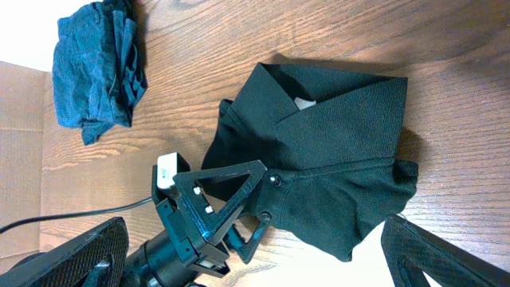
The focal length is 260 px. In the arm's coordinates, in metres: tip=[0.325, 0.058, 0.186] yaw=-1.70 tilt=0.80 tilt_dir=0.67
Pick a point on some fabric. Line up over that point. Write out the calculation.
Fabric: at (337, 183)
Going straight down, the gripper lands at: (363, 196)
Error right in the image ≈ -0.022 m
Error up in the image ≈ 0.010 m
Image right, in the arm's axes = (cos(yaw), sin(yaw)) = (cos(-1.70), sin(-1.70)) = (-0.129, -0.992)
Image up, in the arm's axes = (-sin(yaw), cos(yaw)) = (0.992, -0.129)
Move = error right · image right + error up · image up = -0.022 · (-0.129, -0.992) + 0.010 · (0.992, -0.129) = (0.013, 0.021) m
New position = tip + move = (0.325, 0.058) + (0.013, 0.021) = (0.338, 0.079) m
Distance to move = √(0.013² + 0.021²) = 0.025 m
Lined up to begin with (within 0.02 m)? 0.025 ≥ 0.02, so no
